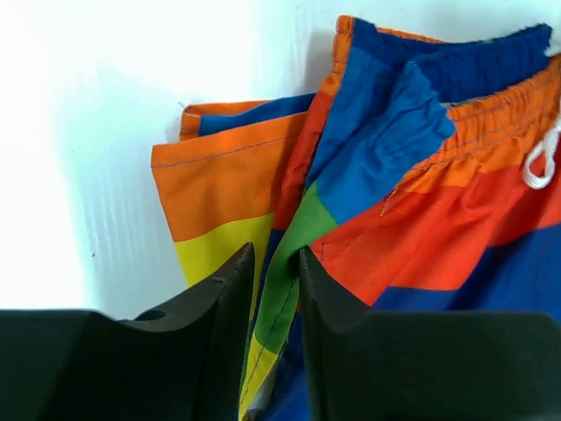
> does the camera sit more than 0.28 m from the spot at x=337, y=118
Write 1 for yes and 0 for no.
0
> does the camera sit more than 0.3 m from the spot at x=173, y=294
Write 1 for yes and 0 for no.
0
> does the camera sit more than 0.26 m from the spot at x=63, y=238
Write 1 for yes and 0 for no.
0
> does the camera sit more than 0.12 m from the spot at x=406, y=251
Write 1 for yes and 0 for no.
1
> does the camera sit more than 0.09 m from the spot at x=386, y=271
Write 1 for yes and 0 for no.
1
